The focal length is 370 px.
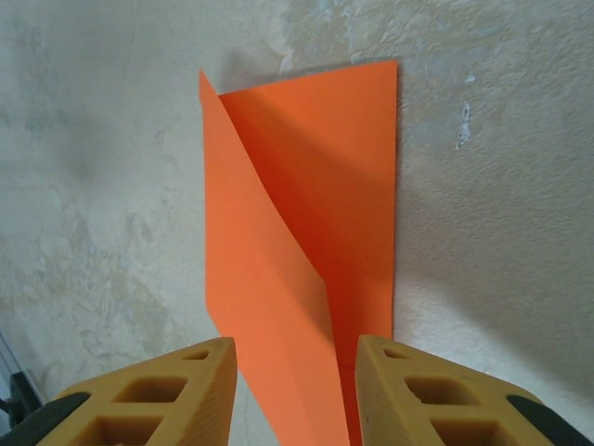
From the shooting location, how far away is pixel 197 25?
16.8cm

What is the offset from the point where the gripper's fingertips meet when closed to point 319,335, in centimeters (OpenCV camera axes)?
(0.8, 0.8, 3.9)

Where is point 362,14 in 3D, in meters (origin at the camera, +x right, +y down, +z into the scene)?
(0.022, -0.066, 0.116)

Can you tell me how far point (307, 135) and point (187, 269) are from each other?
10.2cm

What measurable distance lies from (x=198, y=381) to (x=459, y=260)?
0.08 meters

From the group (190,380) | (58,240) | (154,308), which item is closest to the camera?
(190,380)

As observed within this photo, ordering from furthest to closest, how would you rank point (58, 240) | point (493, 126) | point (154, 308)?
point (58, 240) > point (154, 308) > point (493, 126)

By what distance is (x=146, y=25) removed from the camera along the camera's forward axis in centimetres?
19.4

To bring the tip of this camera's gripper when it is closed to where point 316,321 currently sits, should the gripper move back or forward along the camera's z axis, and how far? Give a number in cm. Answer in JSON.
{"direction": "forward", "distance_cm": 3.9}

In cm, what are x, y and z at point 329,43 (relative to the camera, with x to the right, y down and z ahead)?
(1.2, -6.1, 12.5)

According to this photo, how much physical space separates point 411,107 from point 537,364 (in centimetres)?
7.8

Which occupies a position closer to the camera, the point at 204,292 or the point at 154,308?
the point at 204,292

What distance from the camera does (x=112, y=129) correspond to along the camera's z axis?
9.01 inches

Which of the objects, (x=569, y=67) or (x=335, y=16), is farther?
(x=335, y=16)

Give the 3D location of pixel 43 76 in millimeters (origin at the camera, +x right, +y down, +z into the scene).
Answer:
(-206, -118, 296)

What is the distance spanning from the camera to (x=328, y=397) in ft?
0.44

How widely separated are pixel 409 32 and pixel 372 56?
0.01 metres

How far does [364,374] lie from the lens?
85mm

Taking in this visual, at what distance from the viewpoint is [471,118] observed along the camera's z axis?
99 millimetres

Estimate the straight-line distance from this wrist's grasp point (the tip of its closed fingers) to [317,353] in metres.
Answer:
0.04

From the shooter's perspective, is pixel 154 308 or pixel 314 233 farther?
pixel 154 308

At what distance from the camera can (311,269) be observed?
0.13 m

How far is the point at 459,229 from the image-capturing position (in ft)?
0.34

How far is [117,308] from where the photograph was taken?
249 millimetres

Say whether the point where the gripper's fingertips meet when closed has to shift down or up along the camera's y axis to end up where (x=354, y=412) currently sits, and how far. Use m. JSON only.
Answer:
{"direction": "down", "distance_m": 0.034}

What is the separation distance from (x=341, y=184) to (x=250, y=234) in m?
0.05
